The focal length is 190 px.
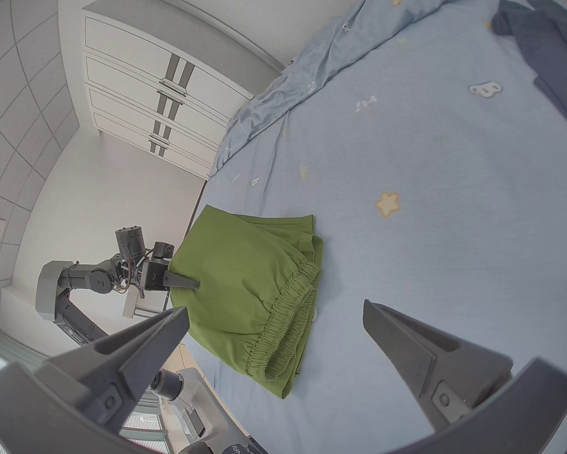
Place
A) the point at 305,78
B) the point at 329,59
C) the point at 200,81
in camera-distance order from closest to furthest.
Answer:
the point at 329,59
the point at 305,78
the point at 200,81

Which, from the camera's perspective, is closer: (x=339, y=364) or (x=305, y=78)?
(x=339, y=364)

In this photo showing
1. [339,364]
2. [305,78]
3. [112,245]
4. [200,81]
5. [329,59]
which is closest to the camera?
[339,364]

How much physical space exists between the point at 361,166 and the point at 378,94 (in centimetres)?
17.6

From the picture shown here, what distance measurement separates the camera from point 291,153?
1.610 feet

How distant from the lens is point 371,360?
7.18 inches

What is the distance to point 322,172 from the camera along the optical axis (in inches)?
14.49

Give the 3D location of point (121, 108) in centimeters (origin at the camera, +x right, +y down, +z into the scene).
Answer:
(-157.4, -114.3, 125.4)

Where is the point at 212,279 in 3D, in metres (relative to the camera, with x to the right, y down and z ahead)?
(-0.116, 0.088, 0.293)

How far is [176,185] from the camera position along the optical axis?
289.0 centimetres

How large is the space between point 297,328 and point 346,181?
246mm

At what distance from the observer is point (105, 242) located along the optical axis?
2348mm

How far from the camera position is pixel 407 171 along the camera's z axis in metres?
0.23

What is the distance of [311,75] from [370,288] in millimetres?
627

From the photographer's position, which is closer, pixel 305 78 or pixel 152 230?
pixel 305 78

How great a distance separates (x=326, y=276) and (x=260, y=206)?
294mm

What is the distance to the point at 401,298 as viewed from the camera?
0.19 meters

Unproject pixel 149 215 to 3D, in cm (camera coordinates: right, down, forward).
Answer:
(-220.4, -17.0, 268.7)

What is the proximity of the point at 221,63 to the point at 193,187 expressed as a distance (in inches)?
94.48

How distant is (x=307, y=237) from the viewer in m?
0.30

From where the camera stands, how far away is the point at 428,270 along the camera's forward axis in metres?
0.18

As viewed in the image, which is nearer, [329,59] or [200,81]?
[329,59]

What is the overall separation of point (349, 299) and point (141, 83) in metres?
1.89
